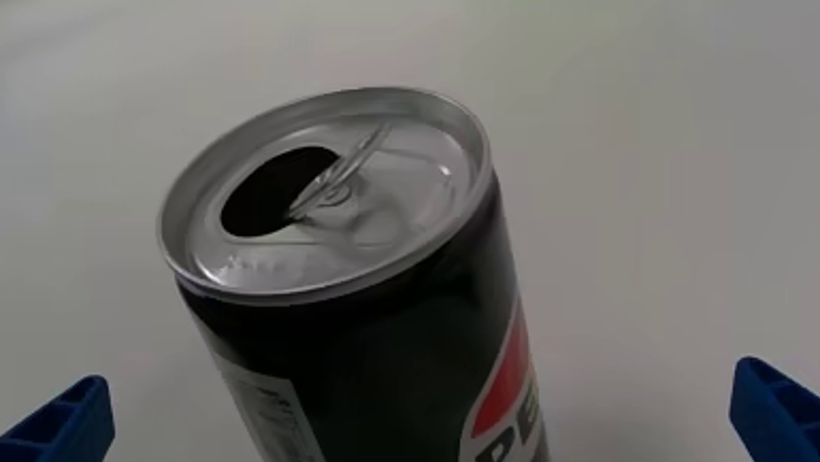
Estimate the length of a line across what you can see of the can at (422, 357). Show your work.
True size ≈ 4.7 cm
Endpoints: (255, 440), (521, 309)
Size in pixels = √((521 − 255)² + (440 − 309)²) = 297 px
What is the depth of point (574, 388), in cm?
21.5
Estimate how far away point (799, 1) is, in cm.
35.6
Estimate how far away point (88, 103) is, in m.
0.418
